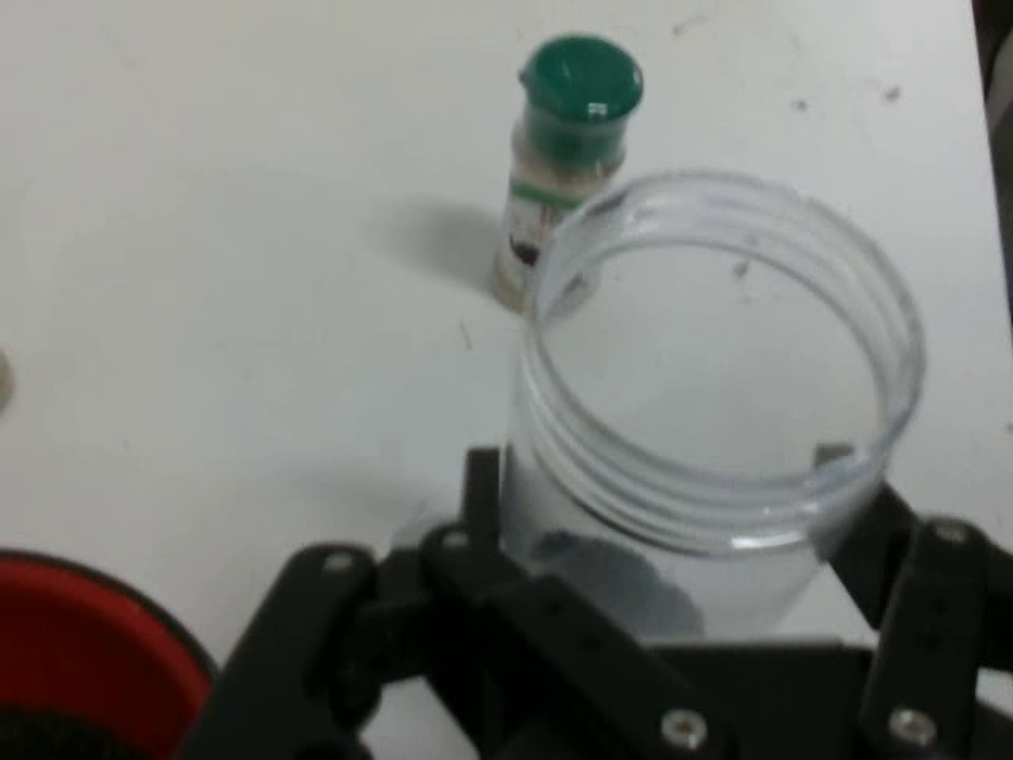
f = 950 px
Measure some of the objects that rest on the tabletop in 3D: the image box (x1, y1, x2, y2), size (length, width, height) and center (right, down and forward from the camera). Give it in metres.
1. green-capped spice bottle: [494, 35, 643, 310]; [0.035, 0.033, 0.101]; [0.018, -0.063, 0.326] m

